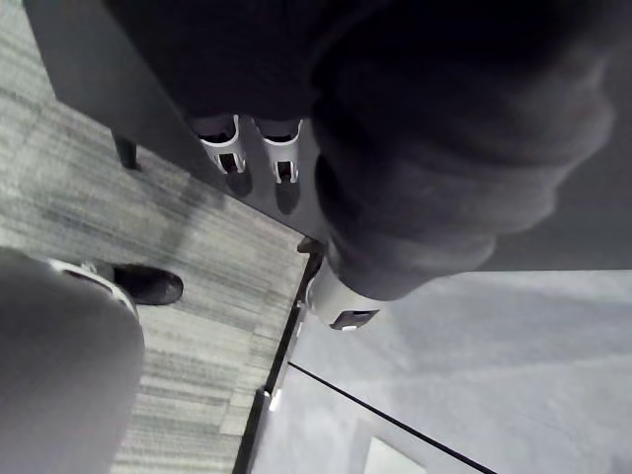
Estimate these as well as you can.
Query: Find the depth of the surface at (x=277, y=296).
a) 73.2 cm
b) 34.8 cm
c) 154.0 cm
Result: a
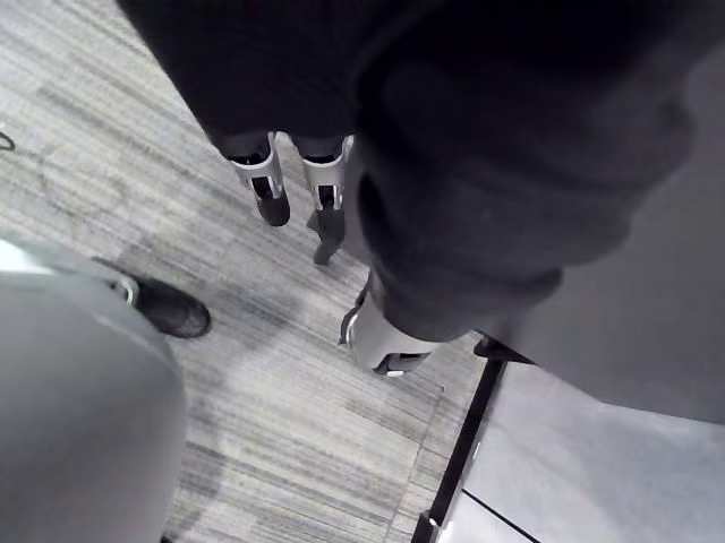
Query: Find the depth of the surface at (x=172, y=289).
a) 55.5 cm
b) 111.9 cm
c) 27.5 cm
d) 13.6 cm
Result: a
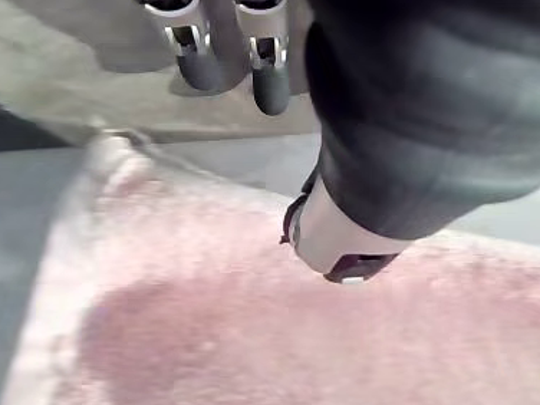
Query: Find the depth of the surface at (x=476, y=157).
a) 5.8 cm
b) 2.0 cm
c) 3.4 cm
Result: a
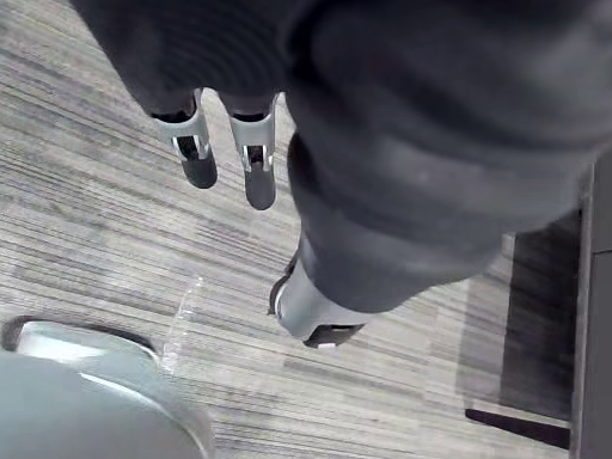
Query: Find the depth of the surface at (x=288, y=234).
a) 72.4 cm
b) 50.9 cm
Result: a
